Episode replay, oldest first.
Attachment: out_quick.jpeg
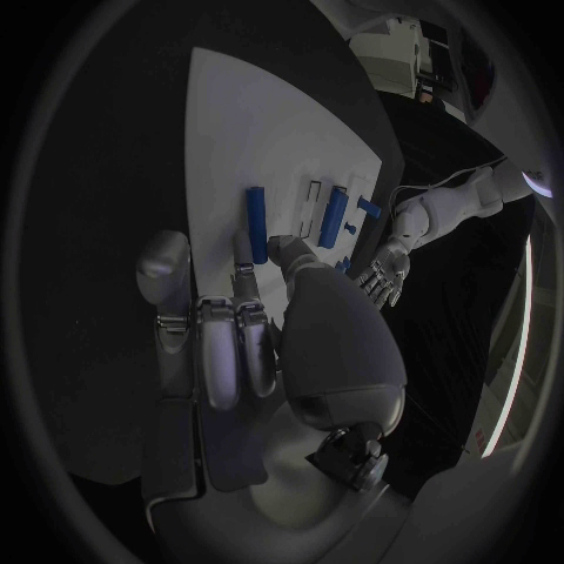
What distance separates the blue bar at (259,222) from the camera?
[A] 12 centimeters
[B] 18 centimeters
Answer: A
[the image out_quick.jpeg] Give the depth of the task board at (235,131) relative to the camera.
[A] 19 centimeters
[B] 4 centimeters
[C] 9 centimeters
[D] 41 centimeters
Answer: C
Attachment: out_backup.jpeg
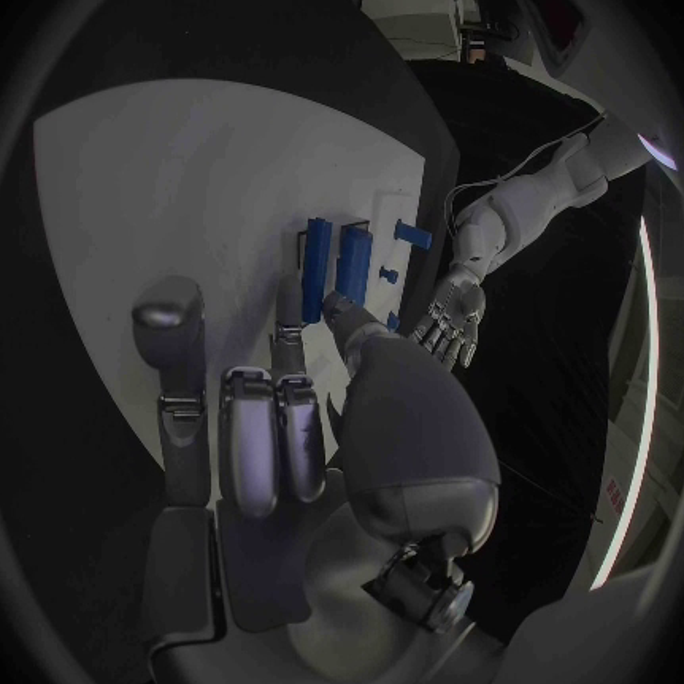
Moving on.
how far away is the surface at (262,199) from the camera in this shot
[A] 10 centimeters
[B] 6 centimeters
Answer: A
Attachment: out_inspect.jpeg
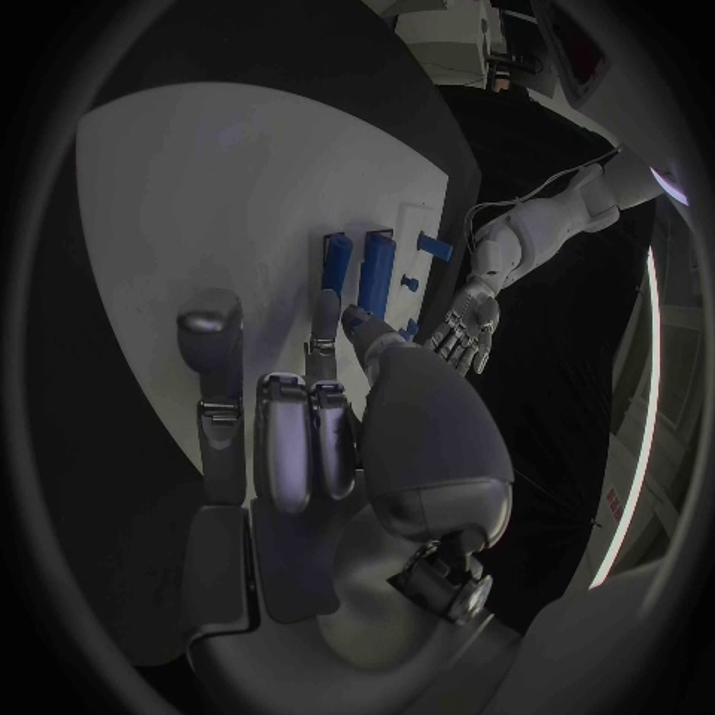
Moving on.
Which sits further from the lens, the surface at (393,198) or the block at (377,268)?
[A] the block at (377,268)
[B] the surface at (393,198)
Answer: B
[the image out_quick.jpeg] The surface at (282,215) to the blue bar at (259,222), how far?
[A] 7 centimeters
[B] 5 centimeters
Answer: B
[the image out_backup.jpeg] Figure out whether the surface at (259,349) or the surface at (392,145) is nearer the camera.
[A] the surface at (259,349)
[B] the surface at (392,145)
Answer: A
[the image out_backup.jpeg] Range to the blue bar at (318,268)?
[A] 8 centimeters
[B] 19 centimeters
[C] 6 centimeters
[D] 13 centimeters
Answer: D
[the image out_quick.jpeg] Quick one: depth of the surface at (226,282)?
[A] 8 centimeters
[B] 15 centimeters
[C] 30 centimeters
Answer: B
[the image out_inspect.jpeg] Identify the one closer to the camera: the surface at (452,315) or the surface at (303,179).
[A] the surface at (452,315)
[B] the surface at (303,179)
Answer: B
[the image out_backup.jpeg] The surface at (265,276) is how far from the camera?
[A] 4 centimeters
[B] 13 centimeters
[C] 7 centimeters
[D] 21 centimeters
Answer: B
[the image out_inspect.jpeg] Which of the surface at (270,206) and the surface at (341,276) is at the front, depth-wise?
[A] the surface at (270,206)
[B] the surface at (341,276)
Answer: A
